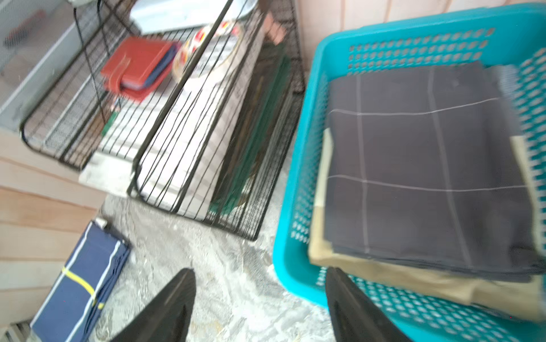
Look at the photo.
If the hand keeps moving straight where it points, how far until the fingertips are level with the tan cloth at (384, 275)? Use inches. about 3.1 in
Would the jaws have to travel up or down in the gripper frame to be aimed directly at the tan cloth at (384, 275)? down
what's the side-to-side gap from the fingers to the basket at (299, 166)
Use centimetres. 3.9 cm to the right
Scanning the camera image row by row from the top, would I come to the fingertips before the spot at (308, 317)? yes
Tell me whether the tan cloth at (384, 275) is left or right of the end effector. right
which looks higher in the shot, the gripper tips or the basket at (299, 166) the basket at (299, 166)
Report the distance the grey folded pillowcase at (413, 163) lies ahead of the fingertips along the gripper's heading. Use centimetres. about 14.8 cm
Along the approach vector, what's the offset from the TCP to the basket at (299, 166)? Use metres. about 0.150 m
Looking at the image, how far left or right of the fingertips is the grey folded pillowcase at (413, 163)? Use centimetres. 17.7 cm to the right
